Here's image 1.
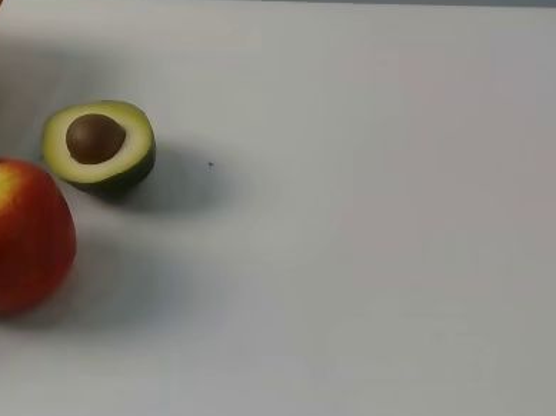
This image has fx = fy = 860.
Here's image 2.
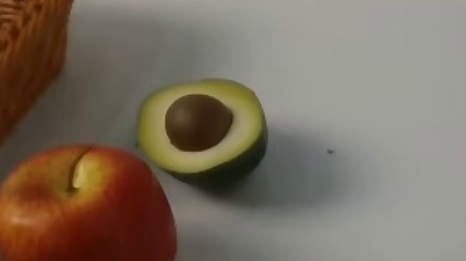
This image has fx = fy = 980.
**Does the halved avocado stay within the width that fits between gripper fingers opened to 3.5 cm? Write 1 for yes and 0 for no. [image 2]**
0

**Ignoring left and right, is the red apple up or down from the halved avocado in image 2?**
down

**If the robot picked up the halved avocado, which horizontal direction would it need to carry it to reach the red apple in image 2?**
left

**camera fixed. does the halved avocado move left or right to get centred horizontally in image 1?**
right

